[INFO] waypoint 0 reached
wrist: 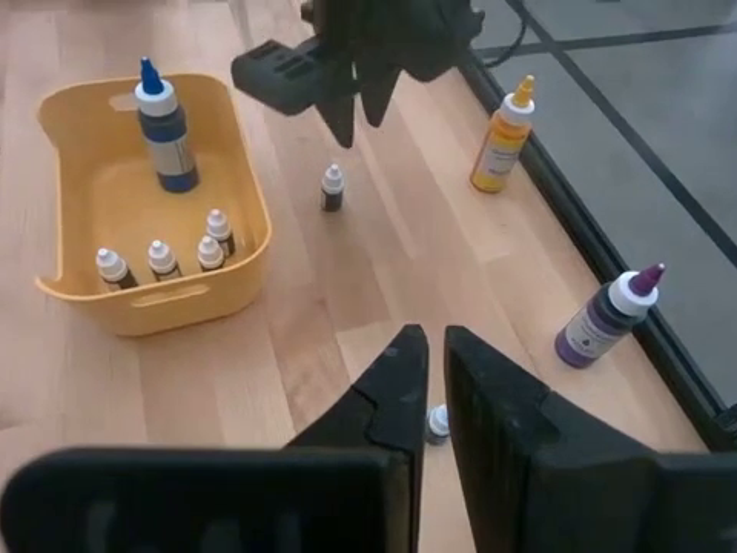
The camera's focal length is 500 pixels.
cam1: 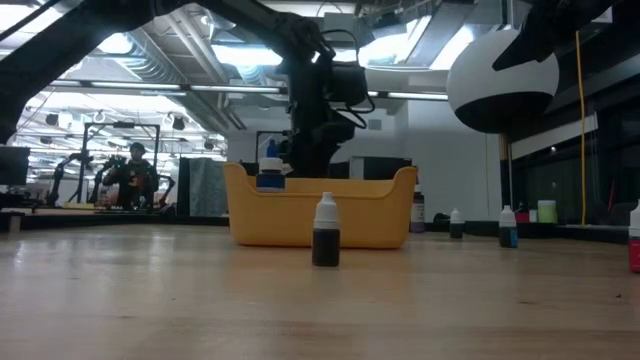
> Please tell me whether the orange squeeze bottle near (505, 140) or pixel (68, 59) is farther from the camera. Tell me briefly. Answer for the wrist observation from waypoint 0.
Pixel (68, 59) is the farther one.
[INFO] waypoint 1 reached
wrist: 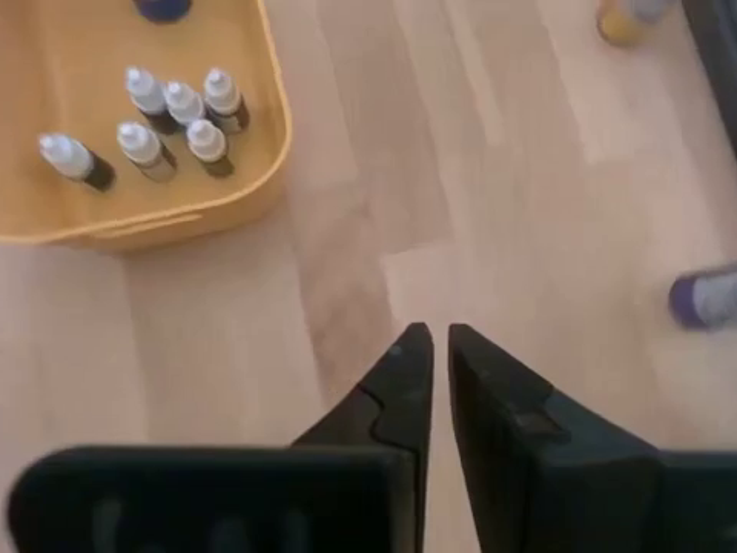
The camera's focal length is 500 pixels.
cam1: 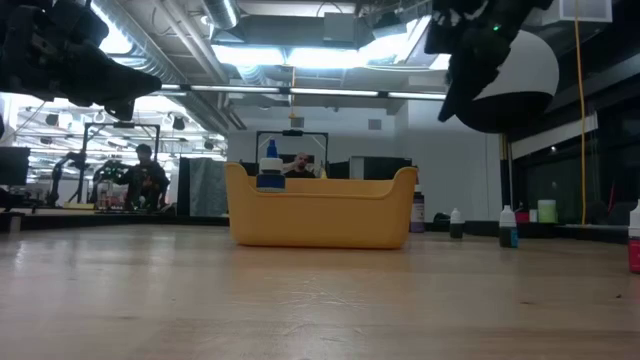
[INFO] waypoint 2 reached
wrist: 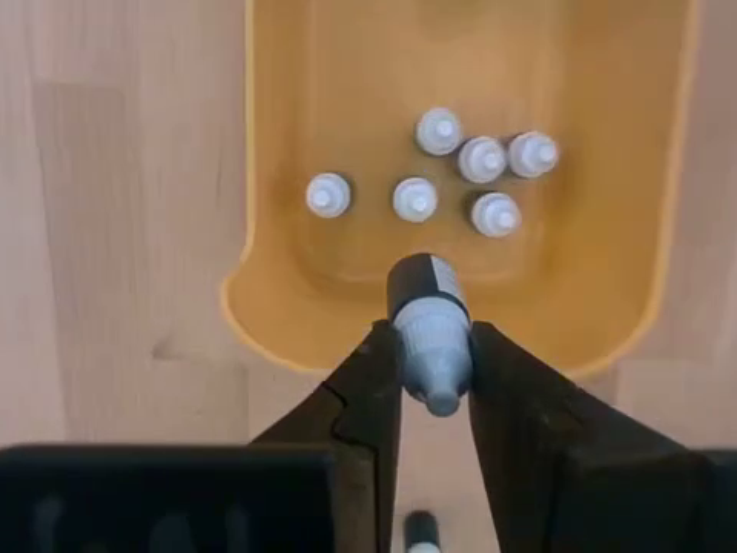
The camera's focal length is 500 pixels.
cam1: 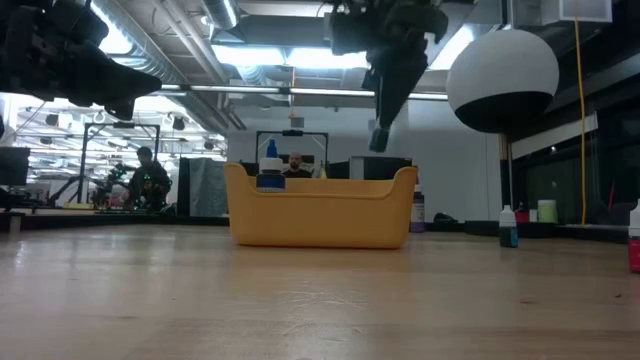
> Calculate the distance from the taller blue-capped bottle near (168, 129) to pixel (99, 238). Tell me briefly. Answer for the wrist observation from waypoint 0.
Just about 10.5 cm.
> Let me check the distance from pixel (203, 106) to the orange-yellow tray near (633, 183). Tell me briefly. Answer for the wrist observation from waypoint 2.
About 18.2 cm, straight-line.
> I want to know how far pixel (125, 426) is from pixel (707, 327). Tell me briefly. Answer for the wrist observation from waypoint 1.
32.6 cm
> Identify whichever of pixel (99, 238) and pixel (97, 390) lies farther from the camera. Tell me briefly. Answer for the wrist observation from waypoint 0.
Pixel (99, 238) is the farther one.
